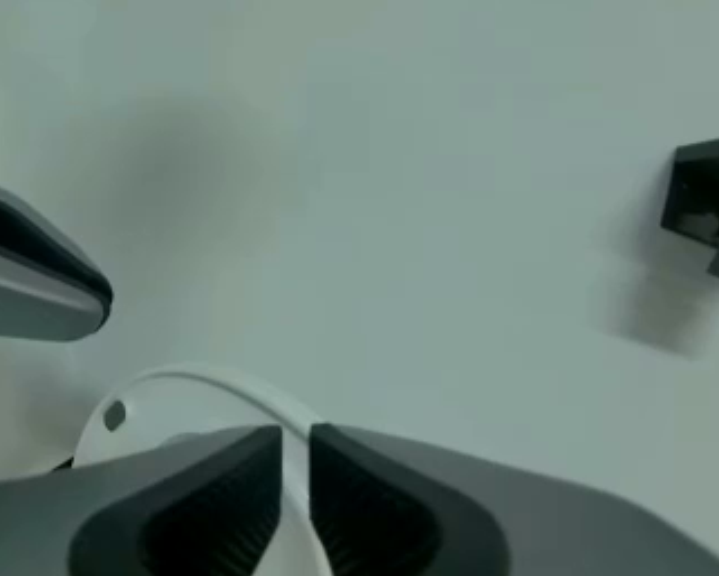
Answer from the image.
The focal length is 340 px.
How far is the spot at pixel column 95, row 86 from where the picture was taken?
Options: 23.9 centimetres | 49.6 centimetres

49.6 centimetres

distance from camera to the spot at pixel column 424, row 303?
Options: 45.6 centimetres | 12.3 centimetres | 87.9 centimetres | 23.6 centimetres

45.6 centimetres

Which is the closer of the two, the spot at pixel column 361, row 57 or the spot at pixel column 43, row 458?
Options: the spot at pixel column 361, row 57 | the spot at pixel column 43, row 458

the spot at pixel column 361, row 57

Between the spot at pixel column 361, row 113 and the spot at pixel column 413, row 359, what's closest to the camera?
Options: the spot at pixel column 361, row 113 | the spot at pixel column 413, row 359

the spot at pixel column 361, row 113

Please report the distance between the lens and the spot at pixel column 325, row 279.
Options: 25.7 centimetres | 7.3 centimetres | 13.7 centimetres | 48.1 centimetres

48.1 centimetres

